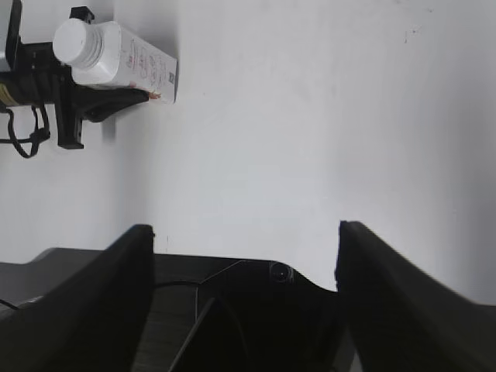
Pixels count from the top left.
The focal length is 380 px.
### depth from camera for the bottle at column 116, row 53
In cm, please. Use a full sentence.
The range from the camera to the bottle at column 116, row 53 is 33.7 cm.

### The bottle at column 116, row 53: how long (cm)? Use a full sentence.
The span of the bottle at column 116, row 53 along its longest direction is 12.7 cm.

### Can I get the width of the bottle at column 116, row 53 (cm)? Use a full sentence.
Width-wise, the bottle at column 116, row 53 comes in at 5.7 cm.

